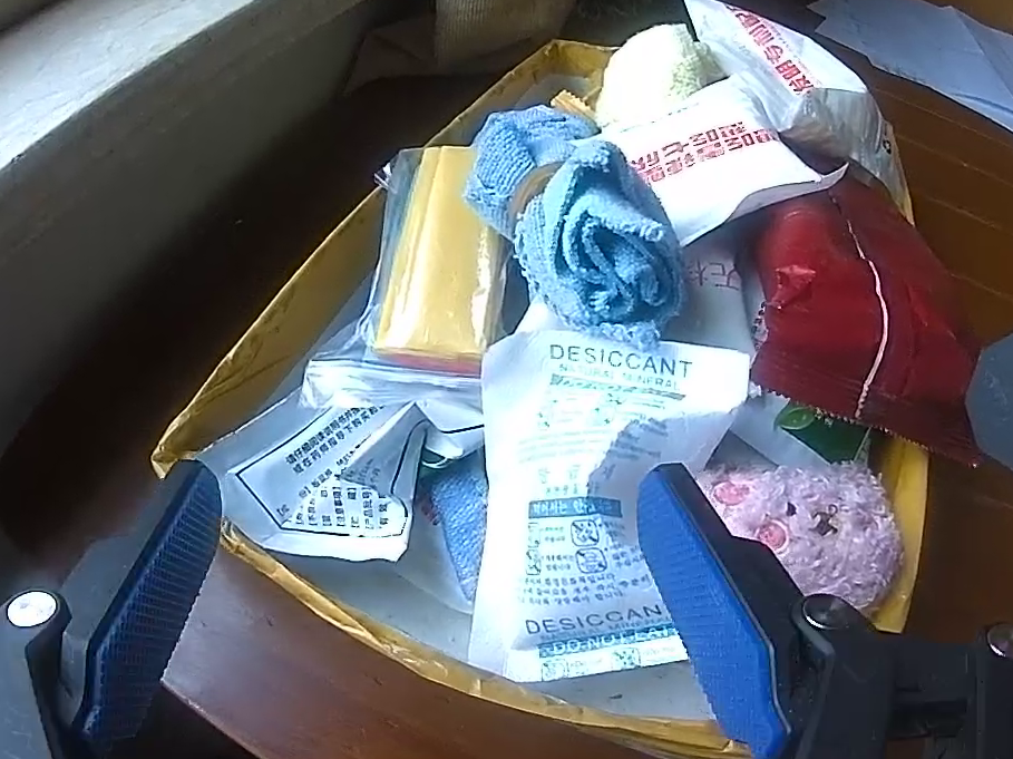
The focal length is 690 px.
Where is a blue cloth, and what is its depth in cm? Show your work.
Position in the image: (596, 249)
Edges: (541, 194), (680, 307)
Size in pixels = sqrt((680 - 541)^2 + (307 - 194)^2) = 179 px
Actual size: about 4.3 cm
Depth = focal length * actual size / size in pixels = 690 * 4.3 / 179 = 16.6 cm
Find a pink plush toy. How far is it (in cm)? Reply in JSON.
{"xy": [826, 521], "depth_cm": 12.9}
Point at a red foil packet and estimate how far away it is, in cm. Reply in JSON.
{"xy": [869, 340], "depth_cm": 13.6}
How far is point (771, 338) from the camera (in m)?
0.14
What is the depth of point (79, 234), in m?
0.23
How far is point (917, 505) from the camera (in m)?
0.14
